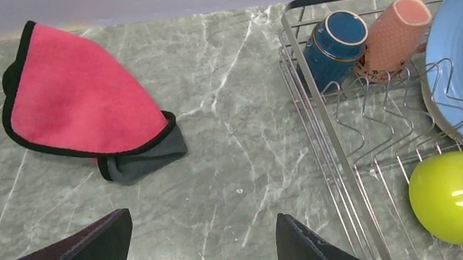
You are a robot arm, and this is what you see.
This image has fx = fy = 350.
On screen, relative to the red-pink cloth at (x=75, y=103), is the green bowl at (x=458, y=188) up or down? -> Down
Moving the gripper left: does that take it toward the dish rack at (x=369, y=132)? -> No
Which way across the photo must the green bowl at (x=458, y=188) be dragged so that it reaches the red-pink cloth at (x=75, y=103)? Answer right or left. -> Left
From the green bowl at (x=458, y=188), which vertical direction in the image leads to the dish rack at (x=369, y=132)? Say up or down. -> Up
